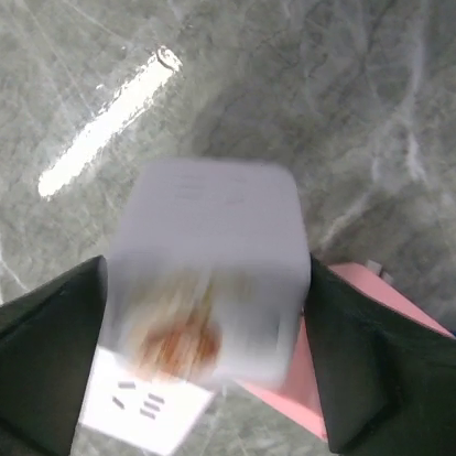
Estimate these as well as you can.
(1) Which side of the frame, right or left, holds the white plug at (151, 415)?
Solution: Left
(2) If the picture were mirrored top-to-bottom, would the white cube socket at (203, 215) then sit nearer the top edge than the white plug?
Solution: No
